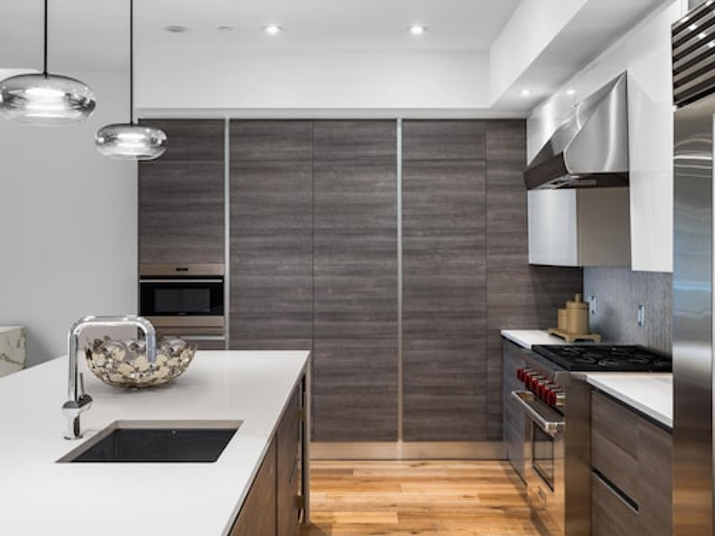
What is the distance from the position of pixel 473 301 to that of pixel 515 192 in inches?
31.1

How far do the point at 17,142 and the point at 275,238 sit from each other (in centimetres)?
210

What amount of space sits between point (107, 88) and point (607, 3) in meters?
3.81

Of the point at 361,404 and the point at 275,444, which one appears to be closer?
the point at 275,444

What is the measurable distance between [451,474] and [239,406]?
104 inches

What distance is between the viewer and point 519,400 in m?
3.89

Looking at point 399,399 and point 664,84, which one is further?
point 399,399

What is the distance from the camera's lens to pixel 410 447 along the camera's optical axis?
5.10 m

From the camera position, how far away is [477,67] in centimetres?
489

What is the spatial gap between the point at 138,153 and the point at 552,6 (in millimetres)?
1906

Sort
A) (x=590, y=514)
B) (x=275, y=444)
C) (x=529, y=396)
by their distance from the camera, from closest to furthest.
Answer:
(x=275, y=444) < (x=590, y=514) < (x=529, y=396)

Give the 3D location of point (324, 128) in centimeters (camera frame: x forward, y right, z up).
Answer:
(511, -22, 94)

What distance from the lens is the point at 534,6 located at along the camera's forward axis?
3.66 metres

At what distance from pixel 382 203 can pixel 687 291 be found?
3315 millimetres

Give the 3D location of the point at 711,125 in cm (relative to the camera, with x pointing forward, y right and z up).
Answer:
(177, 83, 33)

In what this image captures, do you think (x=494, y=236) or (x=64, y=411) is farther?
(x=494, y=236)

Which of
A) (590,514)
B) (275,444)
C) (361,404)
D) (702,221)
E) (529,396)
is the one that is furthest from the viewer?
(361,404)

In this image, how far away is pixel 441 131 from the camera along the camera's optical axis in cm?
511

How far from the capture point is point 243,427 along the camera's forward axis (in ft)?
6.99

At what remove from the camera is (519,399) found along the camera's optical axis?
3.90 m

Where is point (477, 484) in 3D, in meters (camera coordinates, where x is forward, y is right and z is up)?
(4.52, 0.72, -1.29)

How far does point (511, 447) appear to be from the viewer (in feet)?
15.8

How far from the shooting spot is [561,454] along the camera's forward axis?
3.18 m
